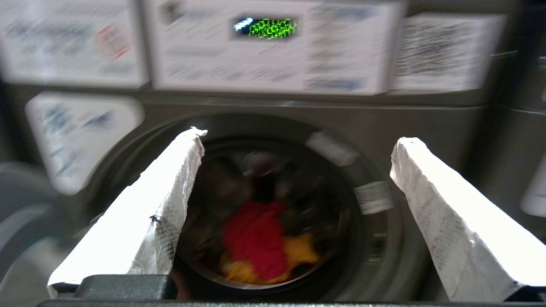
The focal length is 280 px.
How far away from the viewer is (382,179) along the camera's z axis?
16.49 inches

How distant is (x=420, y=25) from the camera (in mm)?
300

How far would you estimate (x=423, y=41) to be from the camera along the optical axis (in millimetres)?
308

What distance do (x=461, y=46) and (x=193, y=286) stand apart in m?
0.636

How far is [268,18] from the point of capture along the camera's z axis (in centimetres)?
31.5

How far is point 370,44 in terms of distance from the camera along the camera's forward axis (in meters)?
0.310

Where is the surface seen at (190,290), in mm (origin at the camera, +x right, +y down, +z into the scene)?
(-175, 289, 593)

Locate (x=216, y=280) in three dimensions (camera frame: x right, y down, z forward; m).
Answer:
(-0.130, 0.289, 0.642)

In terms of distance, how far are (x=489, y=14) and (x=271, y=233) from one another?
61.1 cm

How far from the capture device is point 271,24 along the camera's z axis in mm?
318

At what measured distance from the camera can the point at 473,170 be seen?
416 millimetres

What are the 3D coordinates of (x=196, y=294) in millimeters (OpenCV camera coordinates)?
(-166, 303, 601)

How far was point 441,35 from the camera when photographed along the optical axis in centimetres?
30.5

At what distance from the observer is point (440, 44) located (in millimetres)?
309
